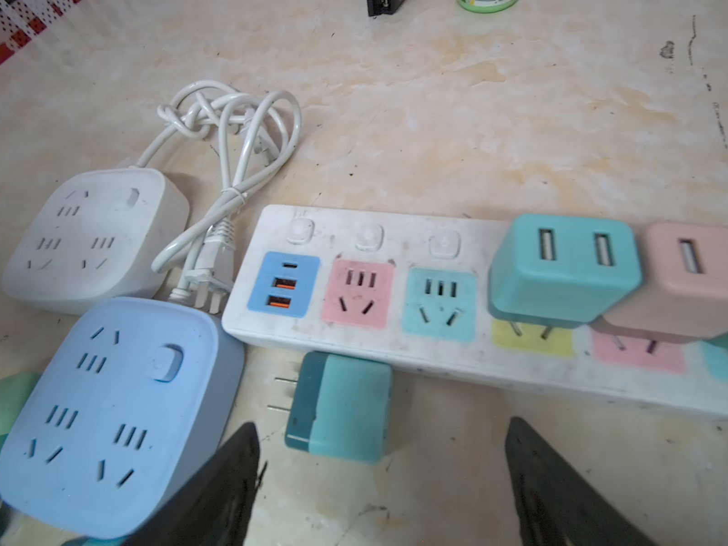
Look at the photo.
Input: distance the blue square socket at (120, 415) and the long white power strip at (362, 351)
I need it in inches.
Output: Straight line: 4.8 inches.
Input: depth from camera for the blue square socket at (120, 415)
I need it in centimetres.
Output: It's roughly 15.6 centimetres from the lens.
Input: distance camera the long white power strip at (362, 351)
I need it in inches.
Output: Depth: 5.8 inches.
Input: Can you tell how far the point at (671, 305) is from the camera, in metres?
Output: Roughly 0.097 metres from the viewpoint.
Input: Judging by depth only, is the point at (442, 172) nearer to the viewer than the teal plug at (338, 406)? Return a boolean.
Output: False
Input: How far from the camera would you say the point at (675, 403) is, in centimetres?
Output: Around 11.7 centimetres.
